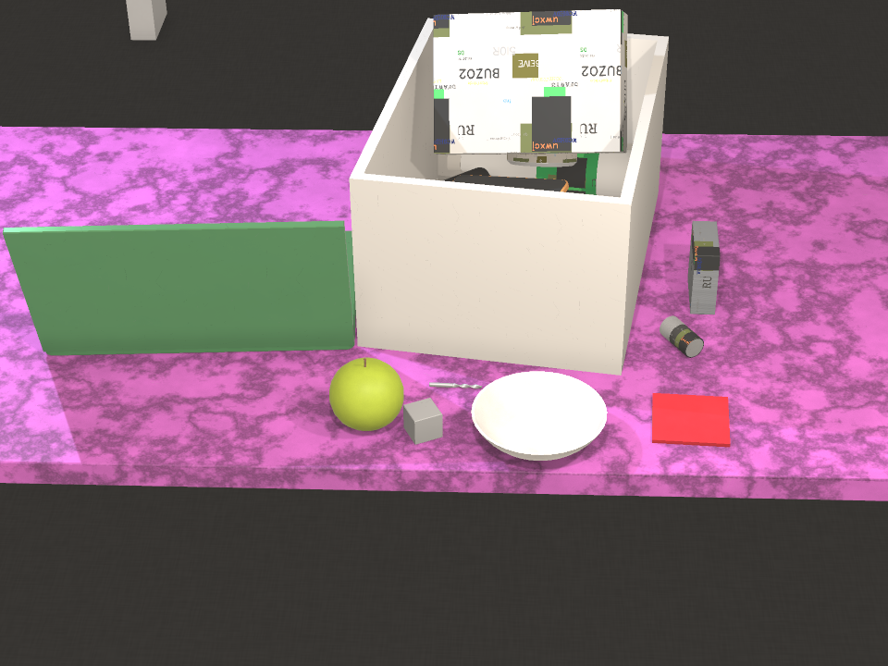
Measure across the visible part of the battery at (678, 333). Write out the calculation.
Physical size ≈ 5.6 cm
Edge pixels: (663, 320), (699, 352)
Size in pixels = √((699 − 663)² + (352 − 320)²) = 48 px
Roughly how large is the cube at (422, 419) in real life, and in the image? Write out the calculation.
Physical size ≈ 4.3 cm
Edge pixels: (417, 402), (428, 441)
Size in pixels = √((428 − 417)² + (441 − 402)²) = 41 px
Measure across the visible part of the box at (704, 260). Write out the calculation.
Physical size ≈ 10.8 cm
Edge pixels: (700, 313), (707, 221)
Size in pixels = √((707 − 700)² + (313 − 221)²) = 92 px
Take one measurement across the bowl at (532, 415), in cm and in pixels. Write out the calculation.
Physical size ≈ 14.0 cm
Edge pixels: (472, 415), (606, 415)
Size in pixels = 606 − 472 = 134 px
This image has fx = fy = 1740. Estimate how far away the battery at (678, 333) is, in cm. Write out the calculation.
Distance from the camera = focal length × physical size ÷ size in pixels = 1740 × 5.6 ÷ 48 = 203.0 cm
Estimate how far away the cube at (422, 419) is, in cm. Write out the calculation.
Distance from the camera = focal length × physical size ÷ size in pixels = 1740 × 4.3 ÷ 41 = 182.5 cm
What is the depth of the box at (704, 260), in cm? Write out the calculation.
Distance from the camera = focal length × physical size ÷ size in pixels = 1740 × 10.8 ÷ 92 = 204.3 cm
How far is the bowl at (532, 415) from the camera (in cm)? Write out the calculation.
Distance from the camera = focal length × physical size ÷ size in pixels = 1740 × 14.0 ÷ 134 = 181.8 cm
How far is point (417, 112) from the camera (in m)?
2.10
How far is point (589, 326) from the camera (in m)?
1.89
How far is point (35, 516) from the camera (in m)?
2.96
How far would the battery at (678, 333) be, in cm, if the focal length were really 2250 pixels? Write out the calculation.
Distance from the camera = focal length × physical size ÷ size in pixels = 2250 × 5.6 ÷ 48 = 262.5 cm
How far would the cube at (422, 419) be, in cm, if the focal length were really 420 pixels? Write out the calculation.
Distance from the camera = focal length × physical size ÷ size in pixels = 420 × 4.3 ÷ 41 = 44.0 cm
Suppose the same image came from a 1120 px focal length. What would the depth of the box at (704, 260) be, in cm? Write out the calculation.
Distance from the camera = focal length × physical size ÷ size in pixels = 1120 × 10.8 ÷ 92 = 131.5 cm
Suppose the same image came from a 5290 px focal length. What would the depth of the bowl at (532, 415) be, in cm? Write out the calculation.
Distance from the camera = focal length × physical size ÷ size in pixels = 5290 × 14.0 ÷ 134 = 552.7 cm
